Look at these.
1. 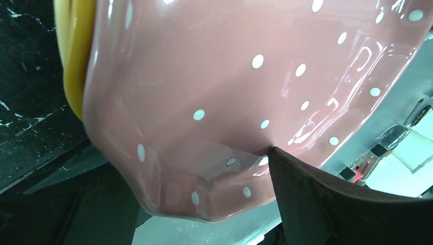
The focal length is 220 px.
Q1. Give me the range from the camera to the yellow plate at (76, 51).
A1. 52 mm

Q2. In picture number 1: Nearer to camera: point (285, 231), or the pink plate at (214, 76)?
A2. the pink plate at (214, 76)

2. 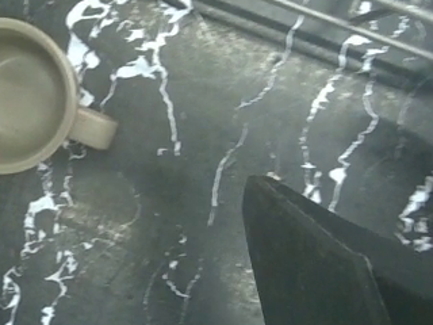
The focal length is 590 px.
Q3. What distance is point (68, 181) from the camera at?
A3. 295 mm

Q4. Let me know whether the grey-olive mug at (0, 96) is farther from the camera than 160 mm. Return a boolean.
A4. true

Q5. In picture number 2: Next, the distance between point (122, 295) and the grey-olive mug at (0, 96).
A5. 119 mm

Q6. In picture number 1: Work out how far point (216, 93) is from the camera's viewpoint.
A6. 97 mm

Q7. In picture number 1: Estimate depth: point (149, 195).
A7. 90 mm

